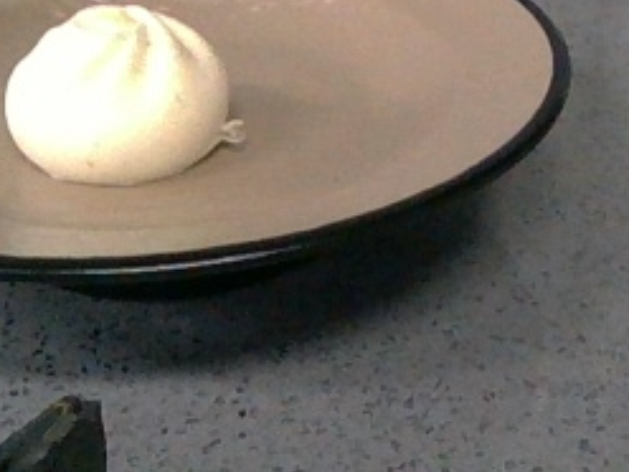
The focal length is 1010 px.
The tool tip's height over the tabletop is 8cm.
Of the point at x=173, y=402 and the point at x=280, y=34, the point at x=280, y=34 is higher.
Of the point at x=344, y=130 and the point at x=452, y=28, the point at x=344, y=130 is lower.
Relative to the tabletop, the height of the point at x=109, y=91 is 5cm.
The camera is 15cm above the tabletop.
